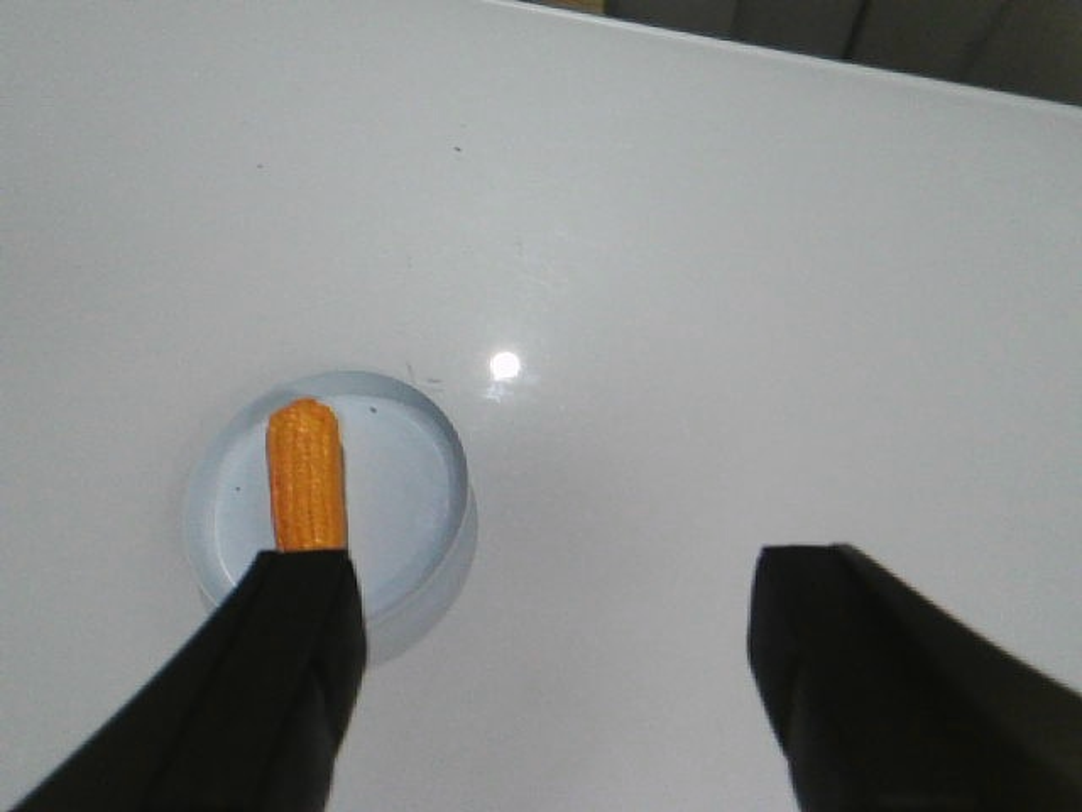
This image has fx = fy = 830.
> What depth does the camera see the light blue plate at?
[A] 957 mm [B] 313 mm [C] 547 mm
C
